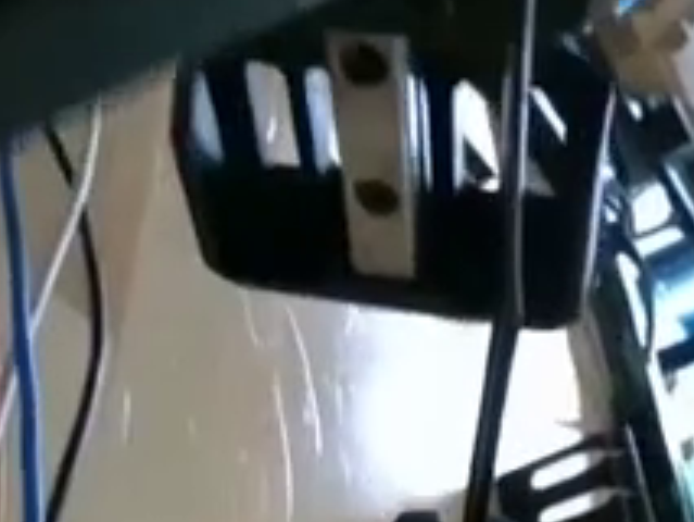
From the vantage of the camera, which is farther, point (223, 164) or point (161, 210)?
point (161, 210)

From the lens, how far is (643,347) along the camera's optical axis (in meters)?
0.531

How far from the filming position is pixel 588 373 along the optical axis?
0.496 metres

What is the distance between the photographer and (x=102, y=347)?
20.2 centimetres

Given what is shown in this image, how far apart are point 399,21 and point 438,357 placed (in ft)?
0.769

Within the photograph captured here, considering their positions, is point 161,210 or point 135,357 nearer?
point 135,357

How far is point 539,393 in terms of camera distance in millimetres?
418

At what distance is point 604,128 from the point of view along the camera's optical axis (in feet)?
0.418

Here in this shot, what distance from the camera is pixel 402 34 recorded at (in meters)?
0.124

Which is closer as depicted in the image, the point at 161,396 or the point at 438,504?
the point at 161,396

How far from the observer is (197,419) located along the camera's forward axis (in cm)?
21.9

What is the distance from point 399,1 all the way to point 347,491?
0.164m

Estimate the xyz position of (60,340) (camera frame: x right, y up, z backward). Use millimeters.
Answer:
(-52, -15, -193)

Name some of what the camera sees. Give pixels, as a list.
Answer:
- thin dark ziptie strand (493,412)

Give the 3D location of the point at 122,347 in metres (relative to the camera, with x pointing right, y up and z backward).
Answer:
(-0.044, -0.017, -0.208)

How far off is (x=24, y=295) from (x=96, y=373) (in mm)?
20

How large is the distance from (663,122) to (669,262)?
941mm

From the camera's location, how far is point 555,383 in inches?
17.62
